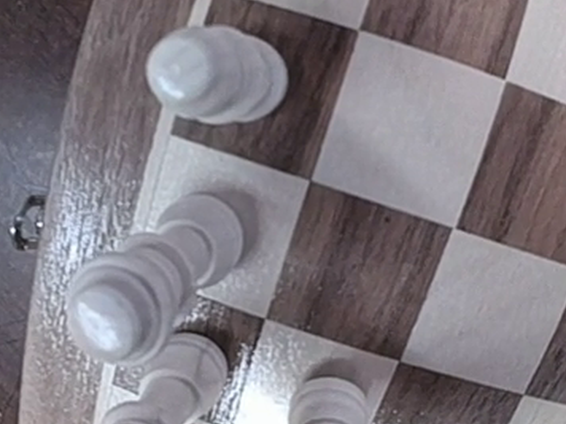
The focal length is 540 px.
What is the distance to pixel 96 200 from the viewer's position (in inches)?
4.43

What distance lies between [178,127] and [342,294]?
0.155ft

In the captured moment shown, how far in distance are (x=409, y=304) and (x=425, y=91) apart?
4.3cm

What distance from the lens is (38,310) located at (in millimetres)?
121

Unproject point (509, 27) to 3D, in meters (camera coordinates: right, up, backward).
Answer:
(0.043, 0.035, -0.093)

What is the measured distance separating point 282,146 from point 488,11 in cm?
4.8

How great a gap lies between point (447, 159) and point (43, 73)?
0.348 feet

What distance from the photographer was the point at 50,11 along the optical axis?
5.13 inches

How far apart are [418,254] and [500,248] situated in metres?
0.017

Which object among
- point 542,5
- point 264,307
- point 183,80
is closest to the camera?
point 183,80

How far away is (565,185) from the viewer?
97 mm

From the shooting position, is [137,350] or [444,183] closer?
[137,350]

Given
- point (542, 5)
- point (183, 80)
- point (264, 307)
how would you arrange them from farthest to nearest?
1. point (264, 307)
2. point (542, 5)
3. point (183, 80)

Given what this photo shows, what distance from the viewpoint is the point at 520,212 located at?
0.100 metres

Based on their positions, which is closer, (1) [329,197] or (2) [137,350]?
(2) [137,350]

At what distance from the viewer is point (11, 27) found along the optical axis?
13.3 centimetres

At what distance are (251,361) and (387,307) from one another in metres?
0.031

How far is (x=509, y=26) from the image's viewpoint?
0.305 ft

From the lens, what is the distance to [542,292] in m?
0.102

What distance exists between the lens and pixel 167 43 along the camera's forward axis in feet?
0.203

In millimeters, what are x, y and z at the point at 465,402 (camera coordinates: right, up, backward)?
(39, -42, -109)

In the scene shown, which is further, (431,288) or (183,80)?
(431,288)

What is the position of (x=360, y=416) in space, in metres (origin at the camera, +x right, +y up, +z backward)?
(0.015, -0.042, -0.103)
